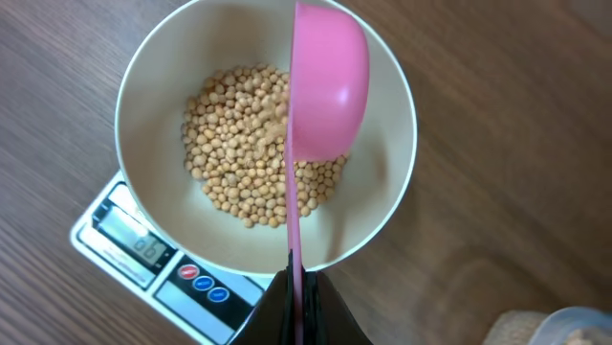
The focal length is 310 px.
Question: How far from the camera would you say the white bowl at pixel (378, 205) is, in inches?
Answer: 7

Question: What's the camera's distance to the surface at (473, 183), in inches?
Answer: 12

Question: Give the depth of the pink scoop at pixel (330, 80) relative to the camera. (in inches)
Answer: 4

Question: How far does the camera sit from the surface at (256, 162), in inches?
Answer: 9

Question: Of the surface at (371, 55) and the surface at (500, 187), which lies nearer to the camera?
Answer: surface at (371, 55)

